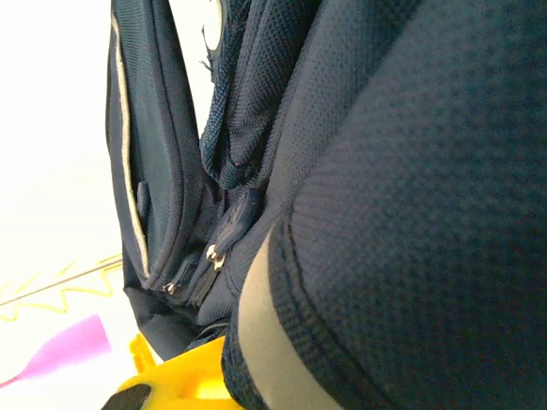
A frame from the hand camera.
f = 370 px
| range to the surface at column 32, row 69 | 42.9 centimetres |
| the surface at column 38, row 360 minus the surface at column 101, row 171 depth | -15.2 centimetres |
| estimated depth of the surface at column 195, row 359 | 7.4 centimetres |
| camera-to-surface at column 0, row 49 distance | 39.2 centimetres |
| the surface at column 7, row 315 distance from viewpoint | 51.7 centimetres |
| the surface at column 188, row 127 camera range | 23.6 centimetres |
